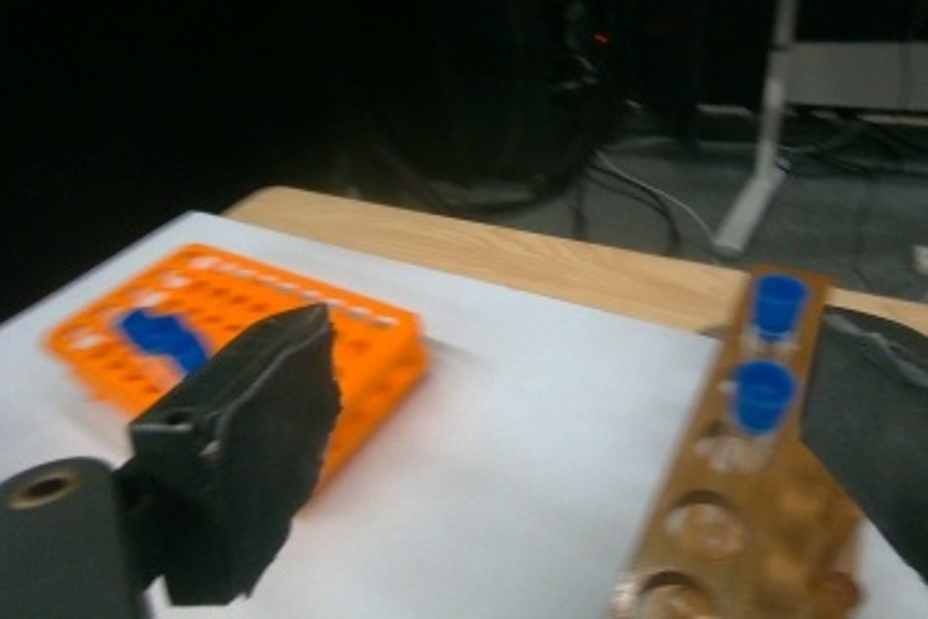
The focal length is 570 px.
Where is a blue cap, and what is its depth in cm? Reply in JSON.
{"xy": [764, 379], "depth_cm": 16.1}
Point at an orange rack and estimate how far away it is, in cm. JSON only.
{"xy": [208, 284], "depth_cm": 39.7}
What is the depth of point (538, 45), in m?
1.472
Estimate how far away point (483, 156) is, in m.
1.619
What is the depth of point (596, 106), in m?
1.923
